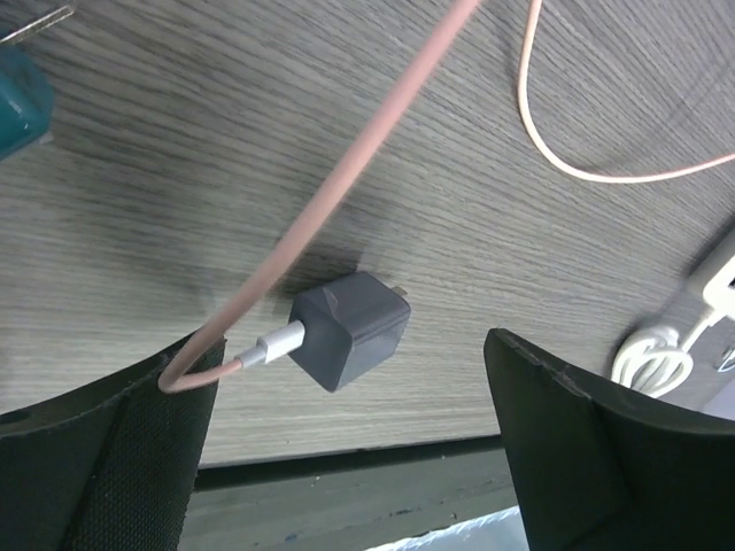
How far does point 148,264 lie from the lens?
0.135 m

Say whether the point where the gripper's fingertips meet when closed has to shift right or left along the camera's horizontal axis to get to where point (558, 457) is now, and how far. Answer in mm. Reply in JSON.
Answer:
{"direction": "right", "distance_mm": 44}

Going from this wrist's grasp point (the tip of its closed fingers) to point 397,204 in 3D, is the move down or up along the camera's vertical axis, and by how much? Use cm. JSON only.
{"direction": "up", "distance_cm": 4.5}

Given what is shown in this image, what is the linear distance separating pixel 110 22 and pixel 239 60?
1.12 inches

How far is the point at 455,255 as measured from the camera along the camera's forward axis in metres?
0.197

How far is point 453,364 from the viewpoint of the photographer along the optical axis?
25.1 centimetres

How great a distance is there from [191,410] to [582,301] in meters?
0.242

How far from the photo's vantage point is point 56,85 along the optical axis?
100 millimetres

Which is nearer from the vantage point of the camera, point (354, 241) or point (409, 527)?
point (354, 241)

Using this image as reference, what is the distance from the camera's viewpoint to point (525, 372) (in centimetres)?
11.3

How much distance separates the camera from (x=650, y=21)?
0.169 metres

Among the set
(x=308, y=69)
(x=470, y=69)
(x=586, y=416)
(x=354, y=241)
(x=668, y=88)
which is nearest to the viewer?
(x=586, y=416)

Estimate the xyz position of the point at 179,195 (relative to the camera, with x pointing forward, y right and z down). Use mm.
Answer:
(127, -53, -23)

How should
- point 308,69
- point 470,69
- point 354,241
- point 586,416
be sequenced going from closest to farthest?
point 586,416, point 308,69, point 470,69, point 354,241

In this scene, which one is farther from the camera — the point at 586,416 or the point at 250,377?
the point at 250,377

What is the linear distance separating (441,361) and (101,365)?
16.1cm

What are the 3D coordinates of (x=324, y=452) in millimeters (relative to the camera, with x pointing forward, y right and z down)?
(247, -24, 96)

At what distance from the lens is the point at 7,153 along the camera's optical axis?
83 millimetres

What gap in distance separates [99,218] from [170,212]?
1.8cm

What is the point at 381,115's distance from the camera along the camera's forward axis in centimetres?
13.6

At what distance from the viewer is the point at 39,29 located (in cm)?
9.3

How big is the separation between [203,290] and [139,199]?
0.038 metres

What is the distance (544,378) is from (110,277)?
12.2 cm

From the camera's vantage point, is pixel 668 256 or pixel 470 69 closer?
pixel 470 69

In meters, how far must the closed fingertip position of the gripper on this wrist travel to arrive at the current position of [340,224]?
0.039

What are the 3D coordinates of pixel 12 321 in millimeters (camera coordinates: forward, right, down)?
(126, -101, 12)

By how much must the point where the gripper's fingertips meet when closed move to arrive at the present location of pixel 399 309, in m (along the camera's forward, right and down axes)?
(0.014, 0.014, -0.007)
